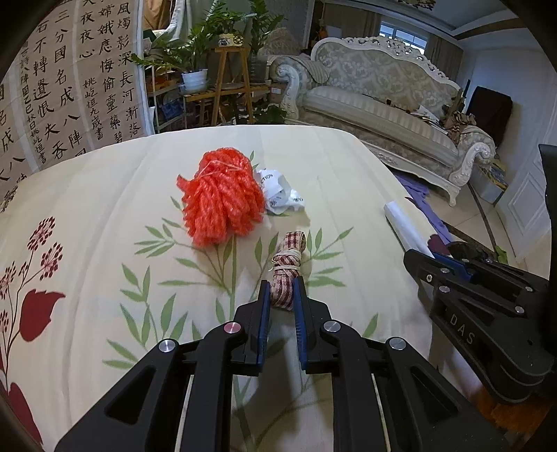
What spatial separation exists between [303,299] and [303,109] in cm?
168.6

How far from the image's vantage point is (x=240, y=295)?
128mm

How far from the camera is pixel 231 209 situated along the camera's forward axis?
128 mm

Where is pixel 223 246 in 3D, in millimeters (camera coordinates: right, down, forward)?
(-42, 9, 152)

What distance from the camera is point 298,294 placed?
100mm

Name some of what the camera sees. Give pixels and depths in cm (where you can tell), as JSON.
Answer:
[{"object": "orange mesh bag", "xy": [222, 198]}, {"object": "crumpled paper", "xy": [278, 191], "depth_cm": 15.8}]

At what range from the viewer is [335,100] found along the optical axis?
1.282m

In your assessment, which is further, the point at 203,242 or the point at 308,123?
the point at 308,123

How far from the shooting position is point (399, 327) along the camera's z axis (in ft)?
0.395

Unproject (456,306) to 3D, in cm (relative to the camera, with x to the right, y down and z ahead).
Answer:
(8.1, 3.4, 7.0)

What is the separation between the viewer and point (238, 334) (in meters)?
0.072

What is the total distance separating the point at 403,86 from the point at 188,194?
2221 millimetres

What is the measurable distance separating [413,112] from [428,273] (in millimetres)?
1942

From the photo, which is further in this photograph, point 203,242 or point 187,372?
point 203,242

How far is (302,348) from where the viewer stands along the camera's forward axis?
0.226 ft

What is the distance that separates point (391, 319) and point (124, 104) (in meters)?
1.172

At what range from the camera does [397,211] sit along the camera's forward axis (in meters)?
0.172

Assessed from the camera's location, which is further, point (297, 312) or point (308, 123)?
point (308, 123)
